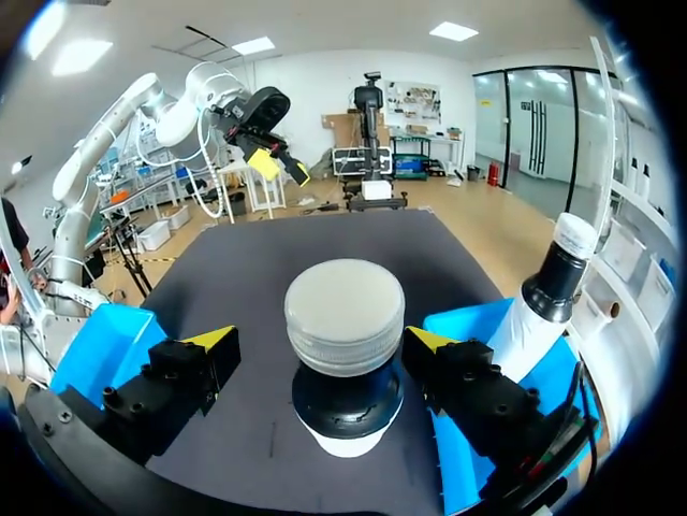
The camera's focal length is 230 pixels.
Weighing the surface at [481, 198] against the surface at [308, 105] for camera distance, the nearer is the surface at [481, 198].
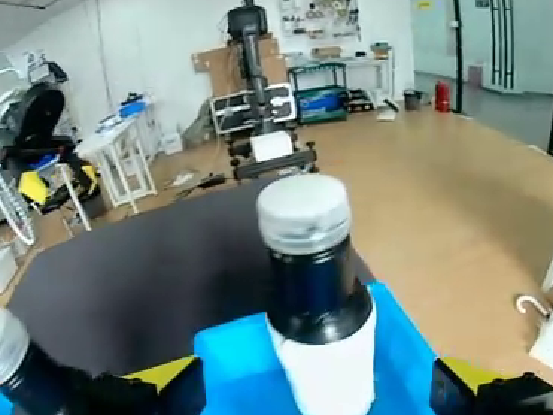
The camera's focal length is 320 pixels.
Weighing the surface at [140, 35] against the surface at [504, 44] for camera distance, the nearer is the surface at [504, 44].
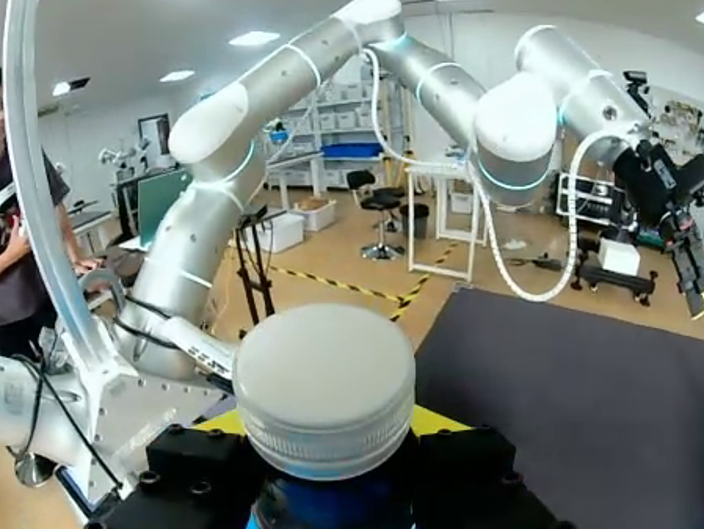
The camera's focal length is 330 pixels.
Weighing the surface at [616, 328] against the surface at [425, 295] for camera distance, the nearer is the surface at [616, 328].
